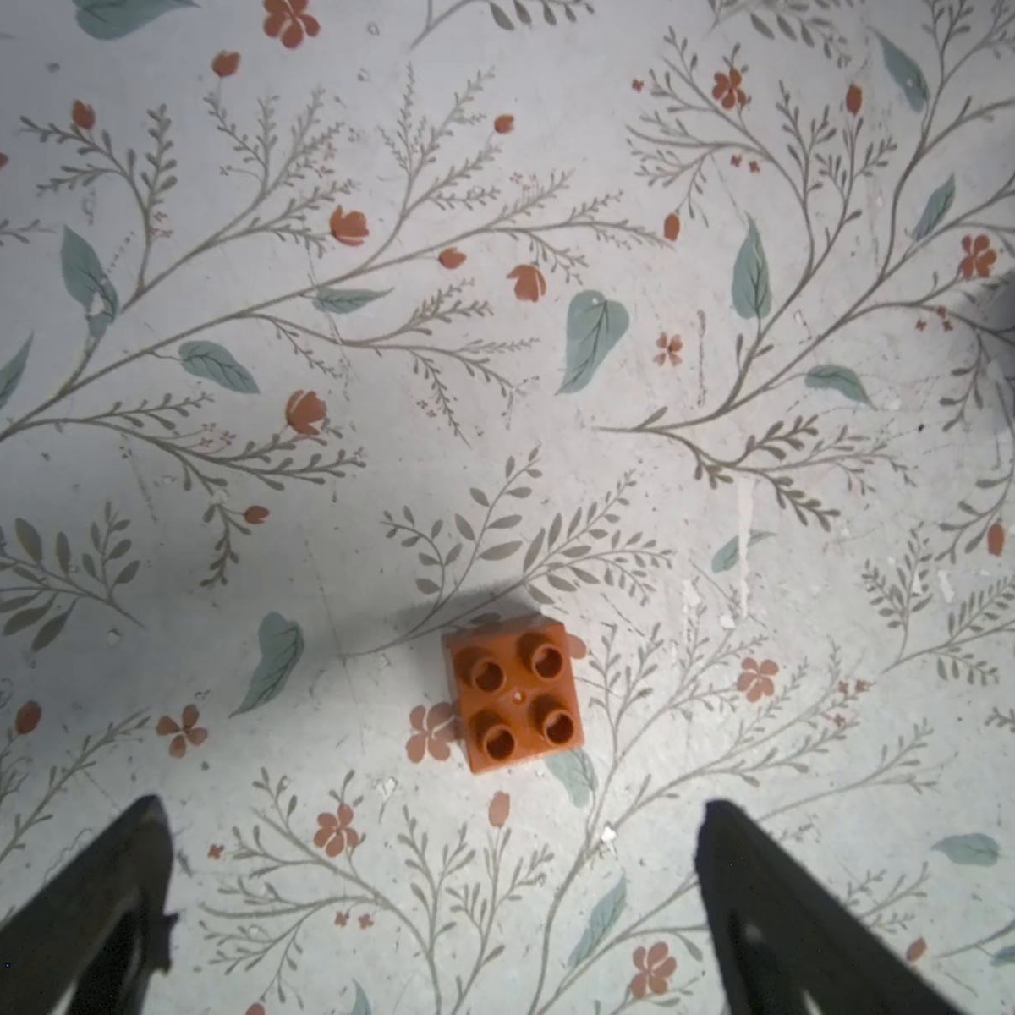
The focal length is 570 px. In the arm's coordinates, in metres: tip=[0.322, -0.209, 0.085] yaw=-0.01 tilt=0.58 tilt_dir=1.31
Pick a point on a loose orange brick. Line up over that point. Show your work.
Loose orange brick: at (515, 694)
Where the gripper would land: (413, 719)
Offset right in the picture ≈ 0.025 m
Offset up in the picture ≈ 0.010 m
Picture right, in the arm's axes = (cos(yaw), sin(yaw)) = (cos(-0.01), sin(-0.01)) = (1.000, -0.010)
Picture up, in the arm's axes = (-sin(yaw), cos(yaw)) = (0.010, 1.000)
Move = offset right · picture right + offset up · picture up = 0.025 · (1.000, -0.010) + 0.010 · (0.010, 1.000) = (0.025, 0.010) m
New position = tip + move = (0.322, -0.209) + (0.025, 0.010) = (0.347, -0.199) m
Distance to move = √(0.025² + 0.010²) = 0.027 m
Lined up already (within 0.02 m)? 0.027 ≥ 0.02, so no
